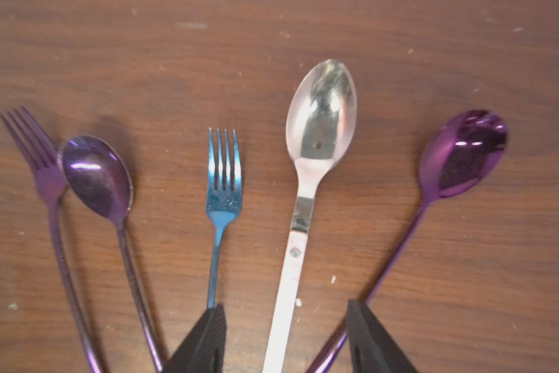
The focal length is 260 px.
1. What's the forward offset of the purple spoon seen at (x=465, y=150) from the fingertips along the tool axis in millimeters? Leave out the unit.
75
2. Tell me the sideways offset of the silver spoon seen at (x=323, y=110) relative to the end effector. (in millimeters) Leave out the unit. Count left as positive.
-30
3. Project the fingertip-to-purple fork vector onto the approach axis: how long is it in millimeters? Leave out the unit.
113
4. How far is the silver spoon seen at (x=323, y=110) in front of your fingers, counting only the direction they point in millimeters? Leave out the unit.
85
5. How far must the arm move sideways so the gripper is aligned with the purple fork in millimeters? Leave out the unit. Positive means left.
+176
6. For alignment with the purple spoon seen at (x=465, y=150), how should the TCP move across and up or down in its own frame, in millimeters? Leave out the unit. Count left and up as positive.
(-110, +34)
